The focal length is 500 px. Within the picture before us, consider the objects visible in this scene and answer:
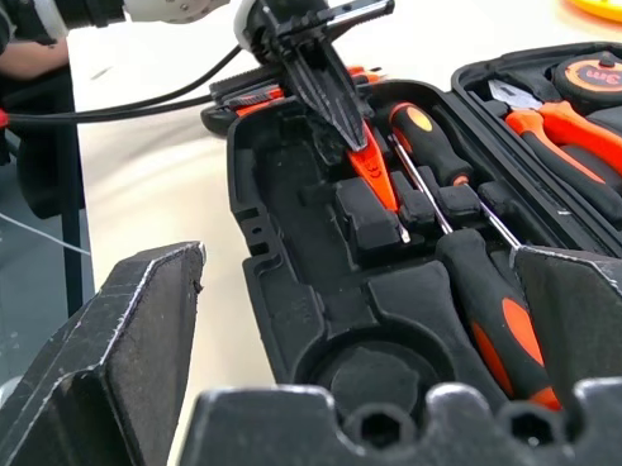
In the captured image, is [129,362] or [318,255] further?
[318,255]

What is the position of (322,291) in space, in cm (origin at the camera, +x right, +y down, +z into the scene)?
(0.5, 2.6, 22.5)

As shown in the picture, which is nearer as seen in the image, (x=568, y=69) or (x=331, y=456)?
(x=331, y=456)

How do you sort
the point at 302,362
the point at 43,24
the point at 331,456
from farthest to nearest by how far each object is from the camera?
the point at 43,24, the point at 302,362, the point at 331,456

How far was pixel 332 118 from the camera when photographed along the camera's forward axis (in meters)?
0.290

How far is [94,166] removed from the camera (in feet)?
1.166

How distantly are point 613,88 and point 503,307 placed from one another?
199 millimetres

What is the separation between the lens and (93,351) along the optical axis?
61mm

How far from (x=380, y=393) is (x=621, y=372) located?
0.123 m

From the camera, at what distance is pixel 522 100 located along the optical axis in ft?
1.023

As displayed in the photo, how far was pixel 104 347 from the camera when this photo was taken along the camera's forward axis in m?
0.061

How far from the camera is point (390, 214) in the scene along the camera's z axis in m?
0.246

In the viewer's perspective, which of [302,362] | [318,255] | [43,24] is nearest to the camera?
[302,362]

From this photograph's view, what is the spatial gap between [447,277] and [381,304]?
0.102 feet

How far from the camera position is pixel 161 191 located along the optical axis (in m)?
0.323

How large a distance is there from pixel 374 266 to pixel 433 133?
9.9 centimetres

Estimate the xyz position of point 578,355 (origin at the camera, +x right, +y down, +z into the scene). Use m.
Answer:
(0.043, 0.019, 0.078)

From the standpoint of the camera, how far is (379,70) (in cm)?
41.3

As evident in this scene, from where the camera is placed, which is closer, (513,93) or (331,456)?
(331,456)

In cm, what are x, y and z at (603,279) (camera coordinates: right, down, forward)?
(4.3, 0.7, 7.1)

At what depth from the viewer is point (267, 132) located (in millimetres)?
324

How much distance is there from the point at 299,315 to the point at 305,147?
0.143 m

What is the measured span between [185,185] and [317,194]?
94mm
